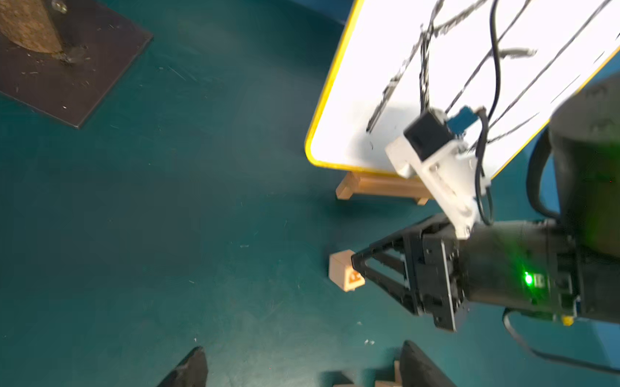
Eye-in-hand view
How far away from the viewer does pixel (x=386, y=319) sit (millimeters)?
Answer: 304 millimeters
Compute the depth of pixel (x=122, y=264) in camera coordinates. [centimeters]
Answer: 20.2 centimeters
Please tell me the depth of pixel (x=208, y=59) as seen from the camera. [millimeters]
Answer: 309 millimeters
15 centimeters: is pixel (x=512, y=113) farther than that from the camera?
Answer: yes
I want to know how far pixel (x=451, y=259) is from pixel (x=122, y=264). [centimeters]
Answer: 25.9 centimeters
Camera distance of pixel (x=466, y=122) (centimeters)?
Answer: 18.2 centimeters
